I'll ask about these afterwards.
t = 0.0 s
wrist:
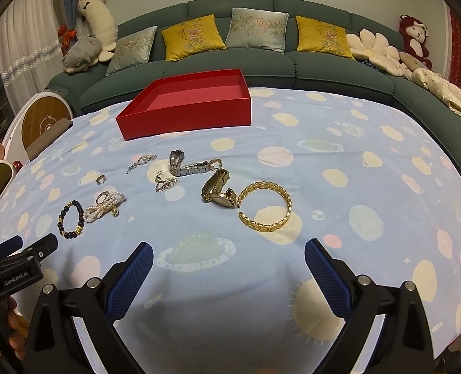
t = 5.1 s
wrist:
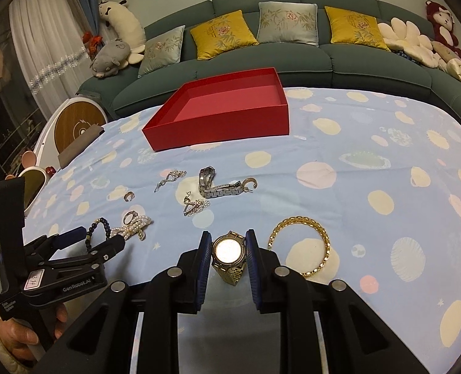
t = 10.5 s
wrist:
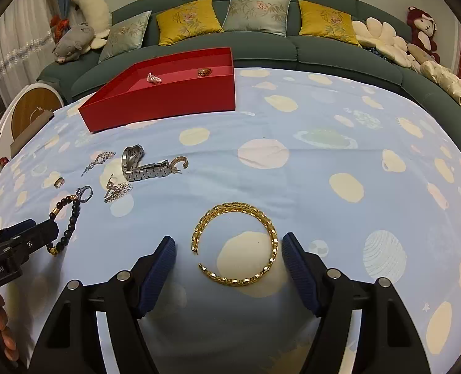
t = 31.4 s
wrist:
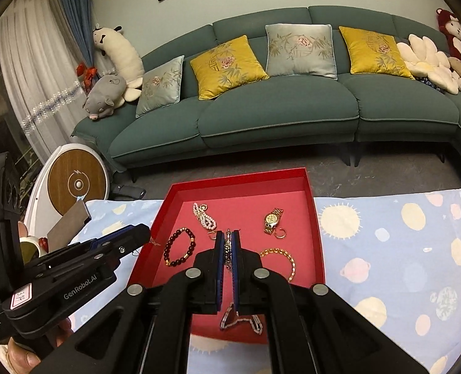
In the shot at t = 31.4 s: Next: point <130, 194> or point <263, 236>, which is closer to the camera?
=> point <263, 236>
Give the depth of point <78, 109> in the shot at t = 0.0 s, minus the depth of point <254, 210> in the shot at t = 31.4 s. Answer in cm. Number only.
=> 65.3
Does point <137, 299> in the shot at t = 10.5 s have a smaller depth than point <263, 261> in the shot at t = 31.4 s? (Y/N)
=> Y
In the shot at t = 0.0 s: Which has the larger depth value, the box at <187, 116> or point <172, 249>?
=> box at <187, 116>
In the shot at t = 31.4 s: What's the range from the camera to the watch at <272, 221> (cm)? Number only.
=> 26.8
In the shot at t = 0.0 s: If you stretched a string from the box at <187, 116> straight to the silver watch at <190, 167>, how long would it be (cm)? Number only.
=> 10.8
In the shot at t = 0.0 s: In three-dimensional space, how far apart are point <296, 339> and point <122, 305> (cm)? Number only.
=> 12.4
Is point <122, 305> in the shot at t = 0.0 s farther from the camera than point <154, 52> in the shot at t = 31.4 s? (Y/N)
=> N
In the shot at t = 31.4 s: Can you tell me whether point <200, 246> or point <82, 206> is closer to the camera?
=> point <200, 246>
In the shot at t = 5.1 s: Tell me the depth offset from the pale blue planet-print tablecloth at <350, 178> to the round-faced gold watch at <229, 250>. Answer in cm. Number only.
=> -6.8
